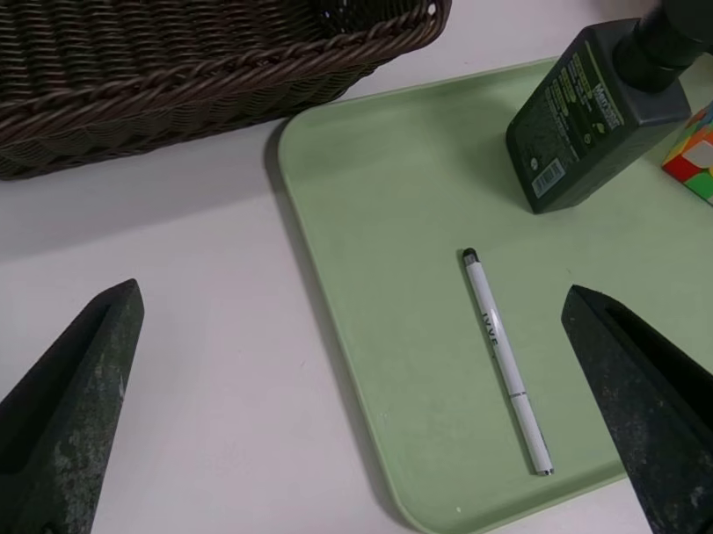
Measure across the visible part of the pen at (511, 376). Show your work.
True size ≈ 13.9 cm
Opposite edges: (466, 248), (546, 475)
Apparent size = sqrt((546 - 466)^2 + (475 - 248)^2) = 241 px
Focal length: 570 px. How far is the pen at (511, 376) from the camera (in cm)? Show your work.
Depth = focal length * true size / apparent size = 570 * 13.9 / 241 = 32.9 cm
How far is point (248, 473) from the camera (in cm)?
30.6
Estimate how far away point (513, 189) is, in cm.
36.9
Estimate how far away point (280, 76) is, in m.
0.270
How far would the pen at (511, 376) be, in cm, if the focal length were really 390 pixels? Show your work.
Depth = focal length * true size / apparent size = 390 * 13.9 / 241 = 22.5 cm
